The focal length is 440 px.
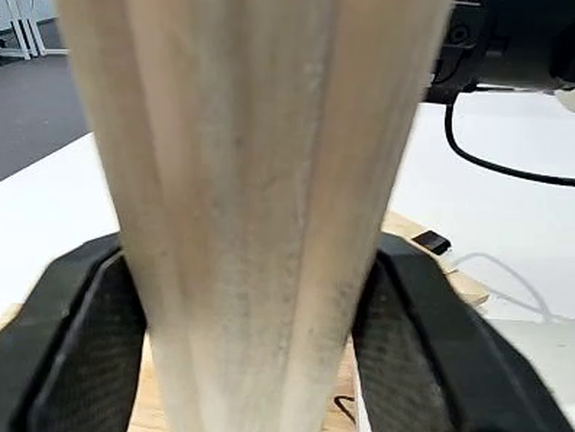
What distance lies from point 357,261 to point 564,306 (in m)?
0.320

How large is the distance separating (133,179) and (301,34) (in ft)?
0.099

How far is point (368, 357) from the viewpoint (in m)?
0.077

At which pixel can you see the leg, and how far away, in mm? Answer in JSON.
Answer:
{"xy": [249, 225], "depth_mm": 64}

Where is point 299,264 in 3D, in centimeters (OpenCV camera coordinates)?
(0.2, 0.8, 6.9)

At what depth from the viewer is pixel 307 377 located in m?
0.089

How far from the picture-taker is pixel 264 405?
0.309ft

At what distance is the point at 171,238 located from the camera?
0.066 metres

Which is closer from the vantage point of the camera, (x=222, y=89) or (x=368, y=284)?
(x=222, y=89)

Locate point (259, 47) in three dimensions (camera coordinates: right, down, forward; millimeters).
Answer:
(-3, -20, 51)

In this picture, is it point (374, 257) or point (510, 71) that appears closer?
point (374, 257)

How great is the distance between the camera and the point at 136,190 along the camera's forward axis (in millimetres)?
63

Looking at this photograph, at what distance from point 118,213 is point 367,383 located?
0.167 ft

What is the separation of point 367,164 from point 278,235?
0.054 ft

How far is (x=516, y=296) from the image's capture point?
33.3cm

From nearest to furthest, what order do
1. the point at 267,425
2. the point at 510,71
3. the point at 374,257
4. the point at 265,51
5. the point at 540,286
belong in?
the point at 265,51
the point at 374,257
the point at 267,425
the point at 510,71
the point at 540,286

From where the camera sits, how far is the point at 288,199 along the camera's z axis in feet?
0.203

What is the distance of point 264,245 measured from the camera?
0.066 metres
